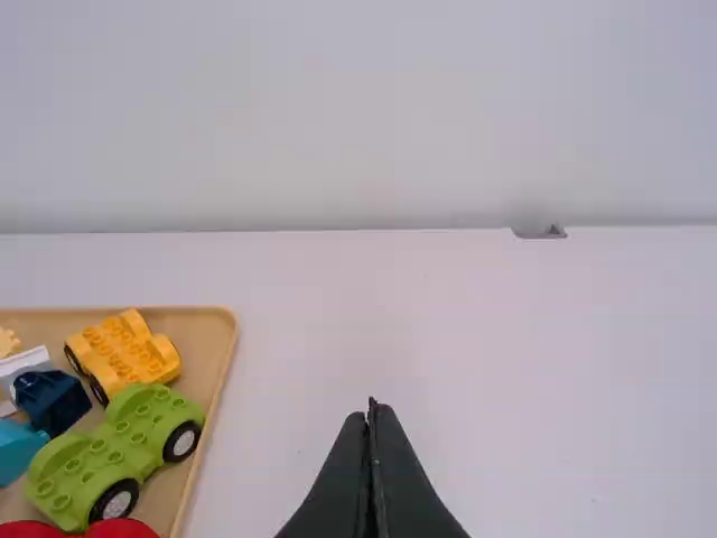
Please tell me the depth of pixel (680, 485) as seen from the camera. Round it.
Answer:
28 centimetres
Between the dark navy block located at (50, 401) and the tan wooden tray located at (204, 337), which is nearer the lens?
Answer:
the dark navy block
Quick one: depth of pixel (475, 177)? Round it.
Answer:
57 centimetres
